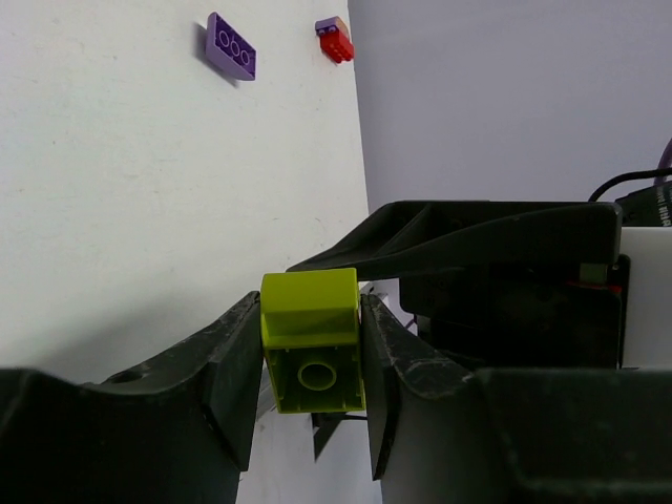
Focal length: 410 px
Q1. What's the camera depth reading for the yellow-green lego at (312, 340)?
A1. 13.2 cm

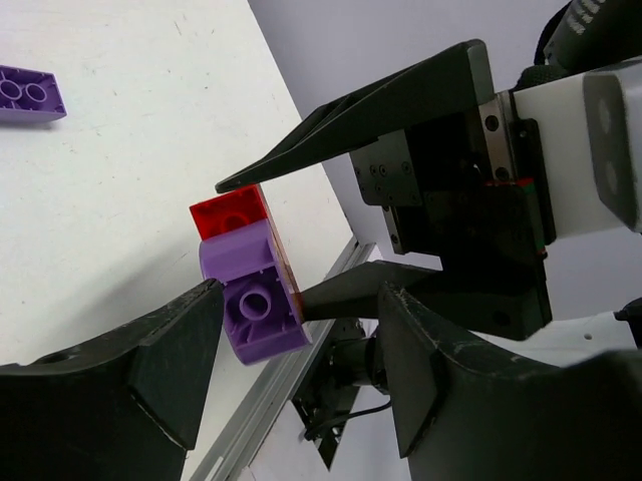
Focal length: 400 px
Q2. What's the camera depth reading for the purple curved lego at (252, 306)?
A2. 17.1 cm

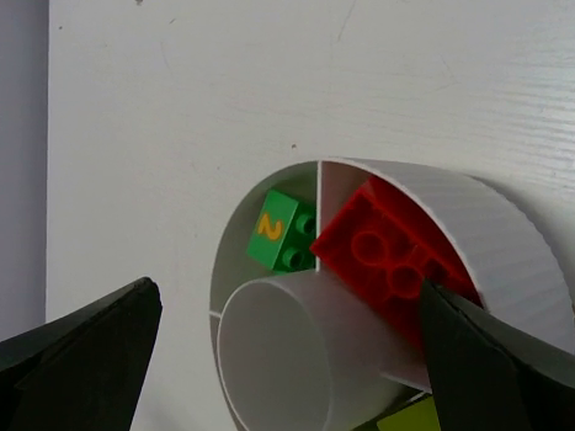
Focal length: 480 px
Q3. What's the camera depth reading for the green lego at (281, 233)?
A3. 19.6 cm

